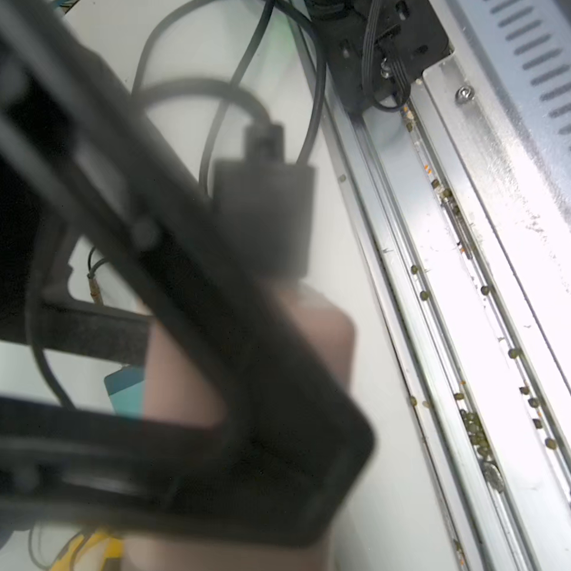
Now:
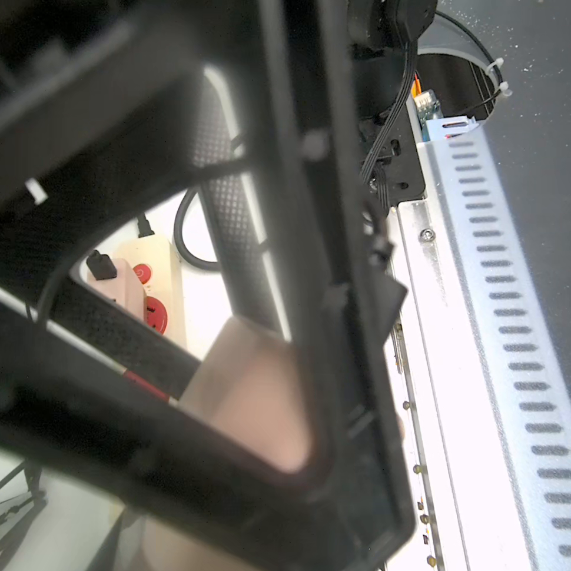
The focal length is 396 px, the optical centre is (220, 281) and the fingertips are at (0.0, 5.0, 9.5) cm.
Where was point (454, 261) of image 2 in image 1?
[504, 110]
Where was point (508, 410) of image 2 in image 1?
out of view
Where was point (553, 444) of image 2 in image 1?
out of view
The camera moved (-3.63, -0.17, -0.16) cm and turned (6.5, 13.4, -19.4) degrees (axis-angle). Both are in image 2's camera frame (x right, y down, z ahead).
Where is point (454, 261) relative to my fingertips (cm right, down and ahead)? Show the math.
In image 1: (504, 110)
Lens distortion: small
Corrected for the turn = (504, 110) rotated by (-6.5, -13.4, 19.4) degrees = (404, 251)
Shift in x = 404 - 454 = -50 px
Pixels from centre = 404 - 220 = 184 px
Depth = (focal length * move right - pixels from centre * move ahead) / shift = (396 * (-3.63) - 184 * (-0.16)) / (-50) = (-1437.48 - (-29.44)) / (-50) = -1408.04 / (-50) = 28.2 cm
Right of the camera = (x - centre x) * depth / focal length = (454 - 220) * 28.2 / 396 = 16.7 cm
Down from the camera = (y - centre y) * depth / focal length = (261 - 281) * 28.2 / 396 = -1.4 cm
Offset = (right, down, depth) - fingertips = (16.7, -1.4, 28.2) - (0.0, 5.0, 9.5) = (16.7, -6.4, 18.7) cm
Would the fingertips close on that exact spot? no
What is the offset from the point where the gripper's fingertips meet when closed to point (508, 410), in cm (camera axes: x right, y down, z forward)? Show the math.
In image 1: out of view, so can't triangulate
Depth ≈ 23.3 cm
Right of the camera ≈ 17.0 cm
Down from the camera ≈ 7.1 cm
Offset = (right, down, depth) - fingertips = (17.0, 7.1, 23.3) - (0.0, 5.0, 9.5) = (17.0, 2.1, 13.8) cm
Would the fingertips close on that exact spot? no
